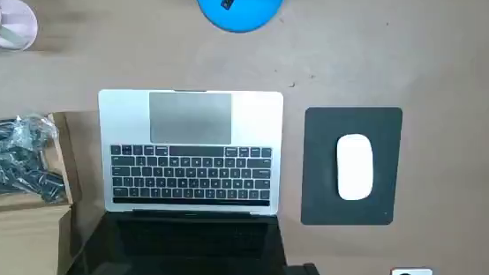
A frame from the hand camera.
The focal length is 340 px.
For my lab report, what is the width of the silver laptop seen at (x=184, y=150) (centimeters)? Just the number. 21
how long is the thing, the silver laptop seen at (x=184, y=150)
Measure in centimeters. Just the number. 30
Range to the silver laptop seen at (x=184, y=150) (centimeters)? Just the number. 58
